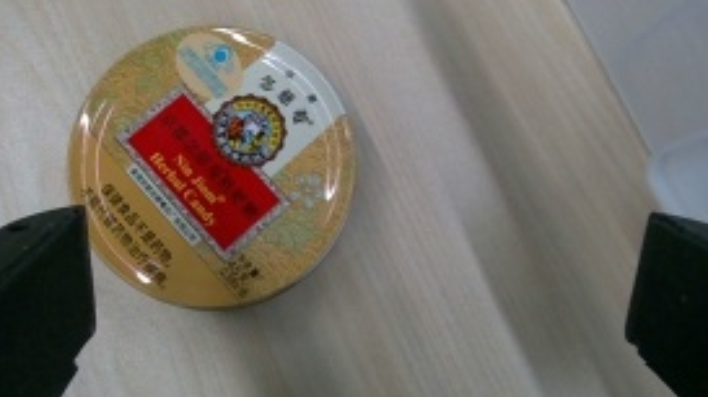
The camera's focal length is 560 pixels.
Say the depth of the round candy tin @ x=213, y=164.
0.135 meters.
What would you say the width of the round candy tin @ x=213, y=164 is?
0.067 meters.
